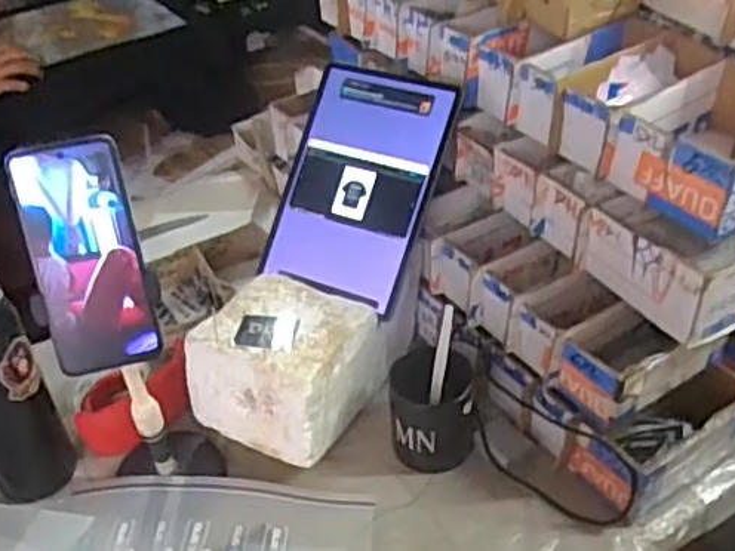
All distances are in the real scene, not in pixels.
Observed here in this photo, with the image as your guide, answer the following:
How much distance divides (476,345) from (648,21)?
37.8 centimetres

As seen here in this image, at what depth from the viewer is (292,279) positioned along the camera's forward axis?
35.06 inches

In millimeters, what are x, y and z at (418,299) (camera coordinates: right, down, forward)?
(58, 28, 955)

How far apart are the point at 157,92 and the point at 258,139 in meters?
0.351

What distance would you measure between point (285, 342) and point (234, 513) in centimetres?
16.6

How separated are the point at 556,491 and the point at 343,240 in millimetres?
331

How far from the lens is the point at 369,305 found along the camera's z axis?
0.855 m

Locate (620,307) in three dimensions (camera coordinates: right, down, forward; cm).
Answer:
(22.7, 2.9, 75.7)

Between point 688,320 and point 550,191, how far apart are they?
0.177 meters

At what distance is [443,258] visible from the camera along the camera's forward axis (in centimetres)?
87.1

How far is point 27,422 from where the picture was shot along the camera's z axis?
2.598ft

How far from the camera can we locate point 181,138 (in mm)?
1491

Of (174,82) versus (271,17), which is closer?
(174,82)

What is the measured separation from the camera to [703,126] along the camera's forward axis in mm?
828

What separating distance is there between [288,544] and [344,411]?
0.471 ft

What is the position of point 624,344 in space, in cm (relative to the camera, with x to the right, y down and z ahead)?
(25.2, 6.7, 82.3)

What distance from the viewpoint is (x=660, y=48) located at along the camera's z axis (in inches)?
32.57

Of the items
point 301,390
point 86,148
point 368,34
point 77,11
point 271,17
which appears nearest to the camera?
point 86,148

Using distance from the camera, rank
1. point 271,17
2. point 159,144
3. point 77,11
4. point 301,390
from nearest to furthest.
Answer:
point 301,390 < point 159,144 < point 77,11 < point 271,17

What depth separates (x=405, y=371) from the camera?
2.709 ft

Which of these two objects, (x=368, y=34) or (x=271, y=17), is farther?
(x=271, y=17)

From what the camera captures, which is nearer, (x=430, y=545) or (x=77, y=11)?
(x=430, y=545)

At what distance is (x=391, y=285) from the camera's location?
86.0 centimetres
